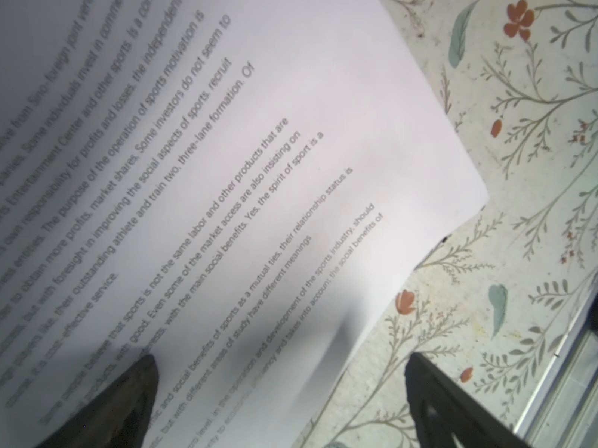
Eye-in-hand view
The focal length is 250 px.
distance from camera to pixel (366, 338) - 121 millimetres
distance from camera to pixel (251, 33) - 95 millimetres
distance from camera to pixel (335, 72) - 107 millimetres
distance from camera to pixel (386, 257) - 121 millimetres
